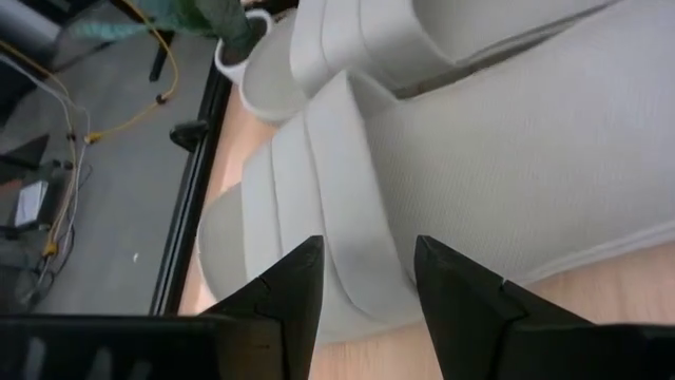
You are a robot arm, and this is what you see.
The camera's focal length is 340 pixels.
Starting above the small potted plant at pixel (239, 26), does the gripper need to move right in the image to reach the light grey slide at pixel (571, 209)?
yes
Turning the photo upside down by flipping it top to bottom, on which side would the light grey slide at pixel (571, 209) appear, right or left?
right
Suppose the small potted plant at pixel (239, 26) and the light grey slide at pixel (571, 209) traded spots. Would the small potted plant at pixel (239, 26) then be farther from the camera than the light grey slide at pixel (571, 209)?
no
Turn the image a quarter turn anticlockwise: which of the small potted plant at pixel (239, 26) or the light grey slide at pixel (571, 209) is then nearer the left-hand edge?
the small potted plant
